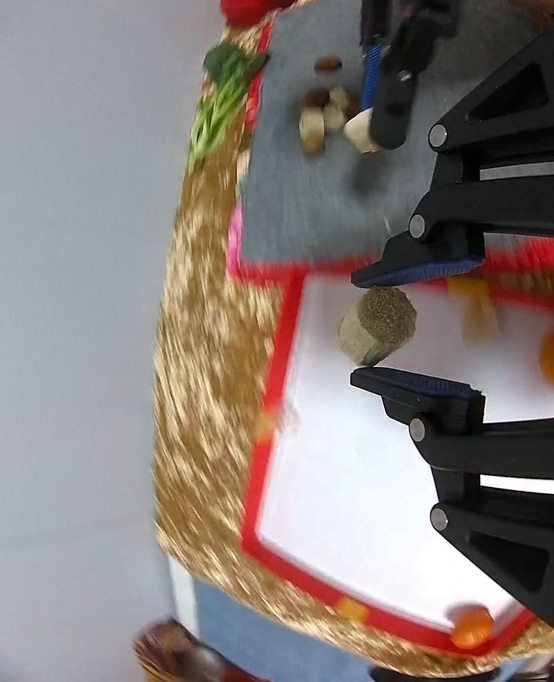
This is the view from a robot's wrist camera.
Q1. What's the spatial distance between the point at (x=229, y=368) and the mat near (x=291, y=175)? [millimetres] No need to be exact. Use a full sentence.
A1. The point at (x=229, y=368) and the mat near (x=291, y=175) sit about 193 millimetres from each other.

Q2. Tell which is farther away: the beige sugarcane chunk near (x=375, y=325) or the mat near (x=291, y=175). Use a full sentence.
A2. Depth comparison of the beige sugarcane chunk near (x=375, y=325) and the mat near (x=291, y=175): the farther is the mat.

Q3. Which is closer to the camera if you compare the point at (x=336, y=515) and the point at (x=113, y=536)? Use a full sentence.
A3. From the camera's viewpoint, the closer of the point at (x=336, y=515) and the point at (x=113, y=536) is the point at (x=336, y=515).

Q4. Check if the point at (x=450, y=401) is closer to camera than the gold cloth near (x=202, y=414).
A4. yes

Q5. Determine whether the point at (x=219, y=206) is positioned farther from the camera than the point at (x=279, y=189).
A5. yes

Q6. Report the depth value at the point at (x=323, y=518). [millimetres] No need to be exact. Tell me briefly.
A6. The scene depth at the point at (x=323, y=518) is 227 millimetres.

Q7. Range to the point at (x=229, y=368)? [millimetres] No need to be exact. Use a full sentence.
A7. Looking through the camera, the point at (x=229, y=368) is about 294 millimetres away.

